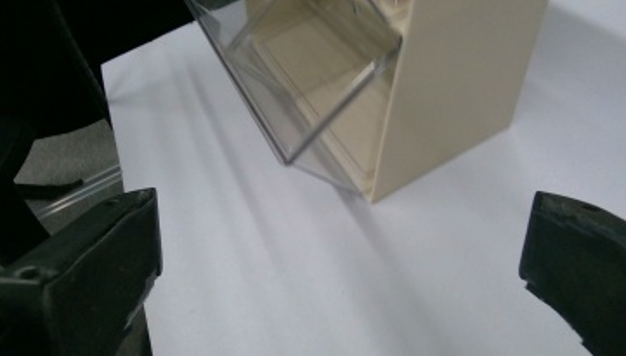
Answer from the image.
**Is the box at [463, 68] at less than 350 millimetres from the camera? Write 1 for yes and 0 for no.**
1

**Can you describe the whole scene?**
A beige container with a clear, tilted-open front stands on a white table near the top of the view. Two dark gripper fingers reach in from the lower left and right edges. Beyond the table's left edge there are dark objects and a patch of grey floor.

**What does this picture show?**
A robot gripper's two dark fingers are over a white tabletop, facing a beige container with a clear front panel tilted open.

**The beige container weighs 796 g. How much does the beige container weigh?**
796 g

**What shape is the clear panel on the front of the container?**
Roughly rectangular

